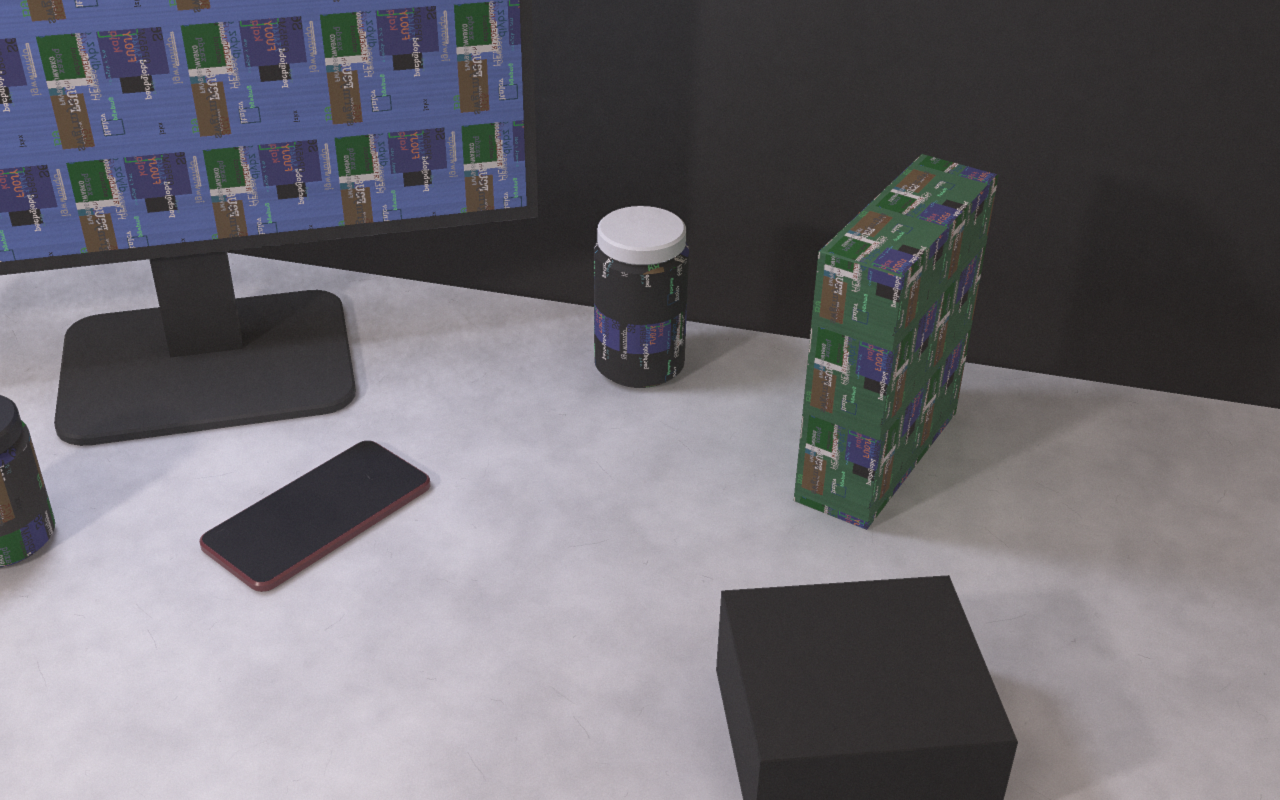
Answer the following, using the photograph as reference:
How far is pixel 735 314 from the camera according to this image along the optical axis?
1.361 meters

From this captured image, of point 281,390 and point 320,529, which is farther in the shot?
point 281,390

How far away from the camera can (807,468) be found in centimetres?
100.2

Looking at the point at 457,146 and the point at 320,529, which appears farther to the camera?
the point at 457,146

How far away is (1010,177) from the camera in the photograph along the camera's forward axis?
121.6cm

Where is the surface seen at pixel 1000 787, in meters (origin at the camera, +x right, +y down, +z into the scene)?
(0.195, 0.209, 0.785)

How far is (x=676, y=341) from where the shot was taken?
3.662ft

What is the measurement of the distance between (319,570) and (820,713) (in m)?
0.363

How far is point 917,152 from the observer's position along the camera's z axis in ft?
4.015

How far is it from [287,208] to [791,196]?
44.3cm

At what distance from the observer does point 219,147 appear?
103.9 centimetres

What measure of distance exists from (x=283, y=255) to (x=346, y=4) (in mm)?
493

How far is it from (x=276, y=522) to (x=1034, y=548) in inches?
20.29

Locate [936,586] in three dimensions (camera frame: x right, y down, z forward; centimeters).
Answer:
(17.5, 11.0, 85.8)

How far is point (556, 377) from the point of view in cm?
114.3

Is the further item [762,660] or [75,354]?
[75,354]

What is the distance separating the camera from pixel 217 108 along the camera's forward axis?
3.355 feet
